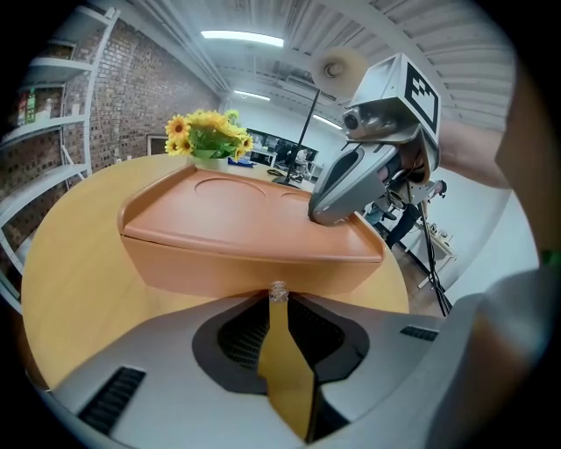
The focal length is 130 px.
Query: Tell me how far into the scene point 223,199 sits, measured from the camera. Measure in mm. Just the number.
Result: 121
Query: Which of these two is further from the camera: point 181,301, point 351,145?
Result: point 351,145
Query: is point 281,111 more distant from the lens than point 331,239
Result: Yes.
